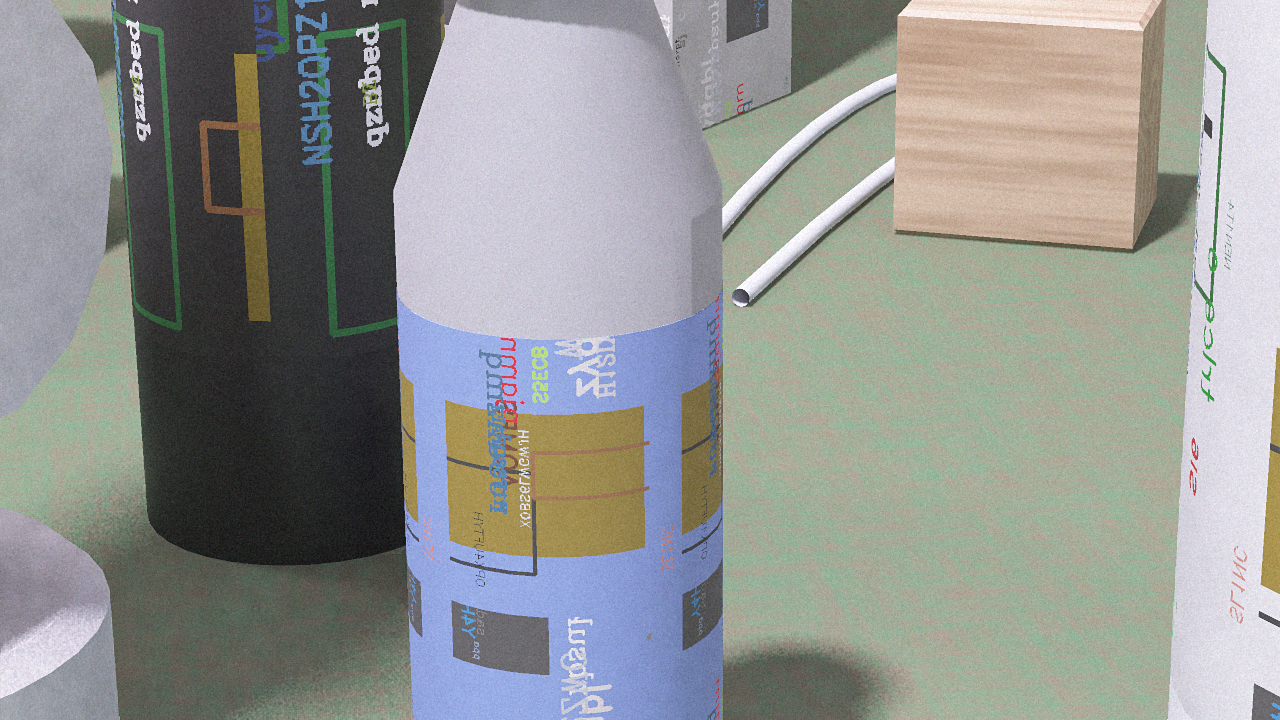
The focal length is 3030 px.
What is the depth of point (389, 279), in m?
0.548
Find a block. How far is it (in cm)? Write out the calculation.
Pixel: (1028, 120)
Edges: (895, 120), (1159, 126)
Size in pixels = √((1159 - 895)² + (126 - 120)²) = 264 px
Actual size ≈ 6.6 cm
Depth = focal length × actual size / size in pixels = 3030 × 6.6 / 264 = 75.8 cm
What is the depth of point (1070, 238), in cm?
72.9
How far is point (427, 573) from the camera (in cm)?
43.8
